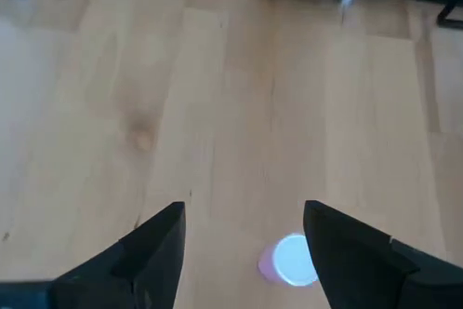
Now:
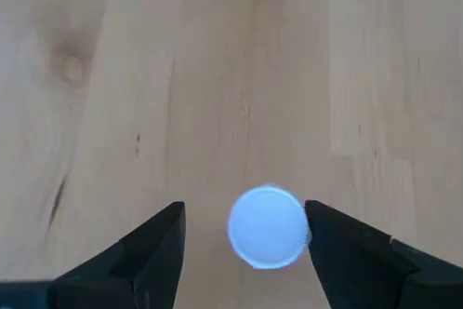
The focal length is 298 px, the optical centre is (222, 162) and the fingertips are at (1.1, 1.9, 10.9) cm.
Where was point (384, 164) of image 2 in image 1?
[365, 217]
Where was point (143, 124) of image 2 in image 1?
[194, 181]
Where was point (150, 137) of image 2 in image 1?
[198, 191]
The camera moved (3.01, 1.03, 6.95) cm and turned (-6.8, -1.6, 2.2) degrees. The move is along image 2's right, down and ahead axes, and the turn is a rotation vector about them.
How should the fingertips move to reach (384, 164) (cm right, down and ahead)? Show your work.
Match in image 1: (365, 217)
Lens distortion: small
Corrected for the turn = (365, 217) rotated by (6.8, 1.6, -2.2) degrees = (375, 176)
Shift in y = 176 - 164 = 12 px
Pixels from centre = 176 - 162 = 14 px
Depth = (focal length * move down - pixels from centre * move ahead) / shift = (298 * 1.03 - 14 * 6.95) / 12 = (306.94 - 97.3) / 12 = 209.64 / 12 = 17.5 cm
Right of the camera = (x - centre x) * depth / focal length = (384 - 222) * 17.5 / 298 = 9.5 cm
Down from the camera = (y - centre y) * depth / focal length = (164 - 162) * 17.5 / 298 = 0.1 cm
Offset = (right, down, depth) - fingertips = (9.5, 0.1, 17.5) - (1.1, 1.9, 10.9) = (8.4, -1.8, 6.6) cm
If I closed now, would that point be between the fingertips? no
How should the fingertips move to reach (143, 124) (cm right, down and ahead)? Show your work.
Match in image 1: (194, 181)
Lens distortion: small
Corrected for the turn = (194, 181) rotated by (6.8, 1.6, -2.2) degrees = (202, 146)
Shift in x = 202 - 143 = 59 px
Pixels from centre = 202 - 222 = -20 px
Depth = (focal length * move right - pixels from centre * move ahead) / shift = (298 * 3.01 - (-20) * 6.95) / 59 = (896.98 - (-139)) / 59 = 1035.98 / 59 = 17.6 cm
Right of the camera = (x - centre x) * depth / focal length = (143 - 222) * 17.6 / 298 = -4.7 cm
Down from the camera = (y - centre y) * depth / focal length = (124 - 162) * 17.6 / 298 = -2.2 cm
Offset = (right, down, depth) - fingertips = (-4.7, -2.2, 17.6) - (1.1, 1.9, 10.9) = (-5.8, -4.1, 6.7) cm
If I closed now, would that point be between the fingertips? no
